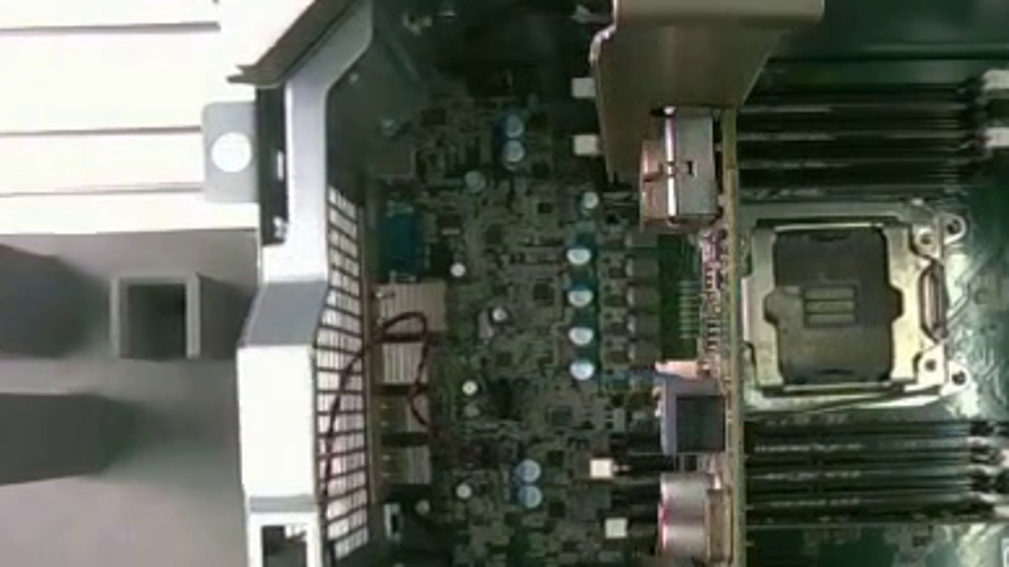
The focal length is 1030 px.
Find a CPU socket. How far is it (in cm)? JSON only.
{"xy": [841, 290], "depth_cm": 37.6}
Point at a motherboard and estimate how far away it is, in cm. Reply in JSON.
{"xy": [968, 276], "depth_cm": 38.0}
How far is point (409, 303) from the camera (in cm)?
34.5
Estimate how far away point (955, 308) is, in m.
0.380
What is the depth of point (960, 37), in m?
0.361
